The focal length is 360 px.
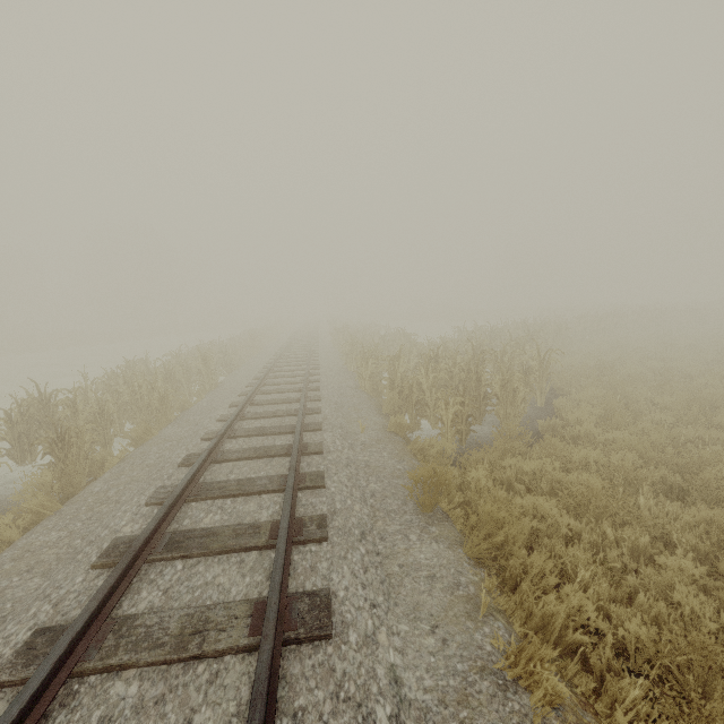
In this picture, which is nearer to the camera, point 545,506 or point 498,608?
point 498,608

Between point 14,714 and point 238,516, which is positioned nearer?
point 14,714

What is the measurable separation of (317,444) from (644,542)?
4.97 metres

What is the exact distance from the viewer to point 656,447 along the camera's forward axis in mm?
6922

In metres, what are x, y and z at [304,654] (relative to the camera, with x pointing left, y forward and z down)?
(0.44, 2.80, 2.26)

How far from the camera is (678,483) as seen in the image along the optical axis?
19.2 ft

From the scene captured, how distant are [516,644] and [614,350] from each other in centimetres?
1942

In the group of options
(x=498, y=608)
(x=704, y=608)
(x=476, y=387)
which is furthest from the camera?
(x=476, y=387)

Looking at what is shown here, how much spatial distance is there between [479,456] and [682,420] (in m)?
5.53

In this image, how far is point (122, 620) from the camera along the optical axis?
3.12 metres

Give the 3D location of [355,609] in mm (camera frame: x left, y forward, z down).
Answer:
(55, 3215, 2195)

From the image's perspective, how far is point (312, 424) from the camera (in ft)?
26.2

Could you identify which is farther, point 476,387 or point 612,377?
point 612,377

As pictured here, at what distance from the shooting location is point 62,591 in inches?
140

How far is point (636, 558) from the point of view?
4.44 m

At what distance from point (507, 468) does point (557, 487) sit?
0.78 m

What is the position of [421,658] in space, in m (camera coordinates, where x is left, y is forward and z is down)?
(-0.47, 2.88, 2.36)

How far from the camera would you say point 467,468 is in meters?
6.03

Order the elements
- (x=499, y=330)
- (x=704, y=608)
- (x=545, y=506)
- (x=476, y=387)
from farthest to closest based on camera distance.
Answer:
(x=499, y=330) > (x=476, y=387) > (x=545, y=506) > (x=704, y=608)

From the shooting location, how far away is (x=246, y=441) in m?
7.28
